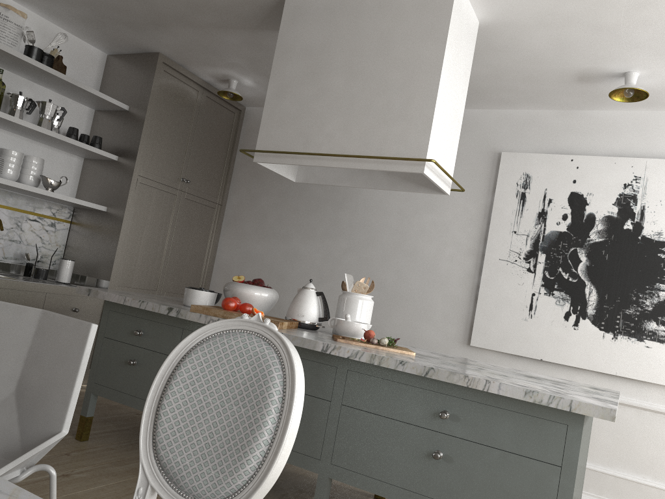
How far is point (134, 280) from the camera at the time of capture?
13.7 ft

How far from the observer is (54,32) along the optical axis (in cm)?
395

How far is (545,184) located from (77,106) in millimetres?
3312

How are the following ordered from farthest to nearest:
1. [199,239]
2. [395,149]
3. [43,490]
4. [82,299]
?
[199,239], [82,299], [395,149], [43,490]

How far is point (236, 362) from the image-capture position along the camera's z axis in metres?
1.17

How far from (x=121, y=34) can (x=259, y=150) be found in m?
1.83

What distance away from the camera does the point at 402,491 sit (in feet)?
6.60

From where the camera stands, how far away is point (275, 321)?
7.77 ft

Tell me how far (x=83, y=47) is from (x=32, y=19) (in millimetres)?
403

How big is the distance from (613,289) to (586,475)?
1.11 metres

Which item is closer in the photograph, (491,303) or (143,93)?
(491,303)

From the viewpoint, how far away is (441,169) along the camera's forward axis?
2.48 metres

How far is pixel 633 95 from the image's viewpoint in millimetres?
3171

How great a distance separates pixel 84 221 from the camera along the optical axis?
164 inches

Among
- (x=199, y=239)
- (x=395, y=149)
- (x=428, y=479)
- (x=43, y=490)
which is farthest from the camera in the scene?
(x=199, y=239)

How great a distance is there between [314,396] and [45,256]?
2.75 metres

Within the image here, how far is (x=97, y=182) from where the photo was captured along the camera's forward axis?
4.17 m

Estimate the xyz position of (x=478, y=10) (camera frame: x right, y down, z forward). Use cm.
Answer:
(70, -115, 277)

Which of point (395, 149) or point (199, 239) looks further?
point (199, 239)

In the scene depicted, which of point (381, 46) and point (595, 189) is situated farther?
point (595, 189)

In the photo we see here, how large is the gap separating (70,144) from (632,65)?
3413mm

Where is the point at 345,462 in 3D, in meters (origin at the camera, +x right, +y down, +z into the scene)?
(0.05, 0.78, 2.12)

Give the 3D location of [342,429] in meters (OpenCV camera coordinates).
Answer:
(0.04, 0.67, 2.15)
